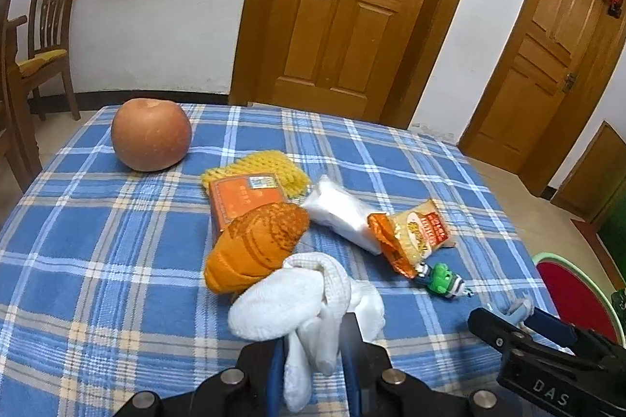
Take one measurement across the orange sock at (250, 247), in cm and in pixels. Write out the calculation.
True size: about 6.2 cm
Opposite edges: (204, 278), (305, 211)
Apparent size = sqrt((305 - 204)^2 + (278 - 211)^2) = 121 px
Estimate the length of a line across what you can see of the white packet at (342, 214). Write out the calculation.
True size: about 5.5 cm
Opposite edges: (311, 192), (373, 236)
Apparent size = sqrt((373 - 311)^2 + (236 - 192)^2) = 76 px
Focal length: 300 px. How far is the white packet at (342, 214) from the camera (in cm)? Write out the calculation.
Distance = focal length * true size / apparent size = 300 * 5.5 / 76 = 21.7 cm
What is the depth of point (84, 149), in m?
0.24
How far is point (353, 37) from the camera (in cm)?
133.2
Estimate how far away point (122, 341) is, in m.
0.14
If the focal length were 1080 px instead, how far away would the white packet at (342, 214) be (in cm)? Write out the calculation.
Distance = focal length * true size / apparent size = 1080 * 5.5 / 76 = 78.2 cm
